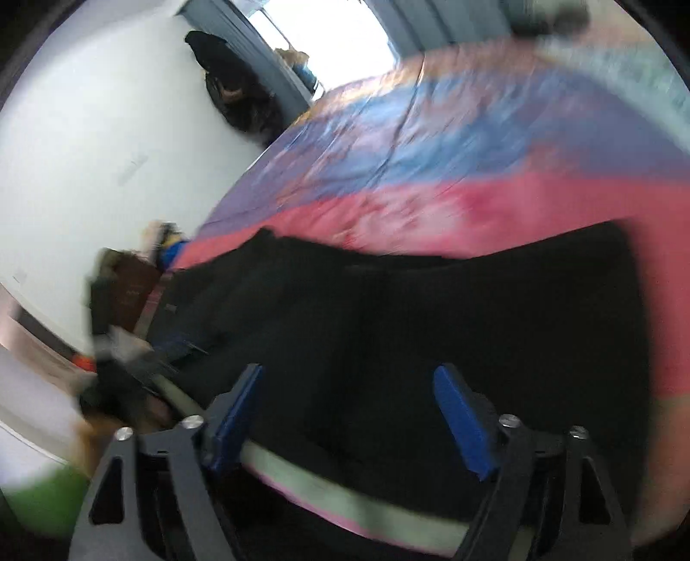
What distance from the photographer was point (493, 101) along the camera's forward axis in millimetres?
350

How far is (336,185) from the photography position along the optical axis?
0.38 meters

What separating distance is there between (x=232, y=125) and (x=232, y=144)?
0.25 metres

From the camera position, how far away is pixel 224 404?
0.08 meters

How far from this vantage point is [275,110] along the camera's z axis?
2.48 m

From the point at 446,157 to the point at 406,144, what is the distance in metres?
0.09

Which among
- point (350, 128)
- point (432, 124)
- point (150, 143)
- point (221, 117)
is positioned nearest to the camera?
point (432, 124)

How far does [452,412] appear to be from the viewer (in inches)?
3.46

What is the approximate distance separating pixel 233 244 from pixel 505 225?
0.41m

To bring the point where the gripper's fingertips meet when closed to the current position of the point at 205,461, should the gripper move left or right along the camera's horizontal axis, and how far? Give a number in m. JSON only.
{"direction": "left", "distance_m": 0.040}

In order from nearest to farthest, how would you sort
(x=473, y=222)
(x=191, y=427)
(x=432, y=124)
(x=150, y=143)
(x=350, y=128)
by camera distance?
(x=191, y=427), (x=473, y=222), (x=432, y=124), (x=350, y=128), (x=150, y=143)

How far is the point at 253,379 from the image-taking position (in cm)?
9.6

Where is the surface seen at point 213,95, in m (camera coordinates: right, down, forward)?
(-1.444, -2.191, 1.995)

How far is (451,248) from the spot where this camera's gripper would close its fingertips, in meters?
0.15

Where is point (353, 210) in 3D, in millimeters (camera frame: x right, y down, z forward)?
(8, -107, 318)

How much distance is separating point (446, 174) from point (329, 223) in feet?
0.52

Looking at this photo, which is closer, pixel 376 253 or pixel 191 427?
pixel 191 427

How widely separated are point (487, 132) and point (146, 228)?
2.38 metres

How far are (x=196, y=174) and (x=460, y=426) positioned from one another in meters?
2.77

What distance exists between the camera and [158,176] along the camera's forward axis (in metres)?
1.75

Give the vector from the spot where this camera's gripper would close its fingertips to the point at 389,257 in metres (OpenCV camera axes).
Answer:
(0.039, -0.074, 0.119)

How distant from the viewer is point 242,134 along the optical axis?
245.2cm

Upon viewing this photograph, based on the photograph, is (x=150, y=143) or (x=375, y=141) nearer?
(x=375, y=141)

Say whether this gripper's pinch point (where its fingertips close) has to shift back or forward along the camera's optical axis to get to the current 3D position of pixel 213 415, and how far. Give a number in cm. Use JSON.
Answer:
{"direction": "back", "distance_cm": 5.7}

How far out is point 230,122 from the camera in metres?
2.28

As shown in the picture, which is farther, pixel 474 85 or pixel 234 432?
pixel 474 85

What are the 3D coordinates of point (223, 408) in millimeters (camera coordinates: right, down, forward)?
(-41, 37, 77)
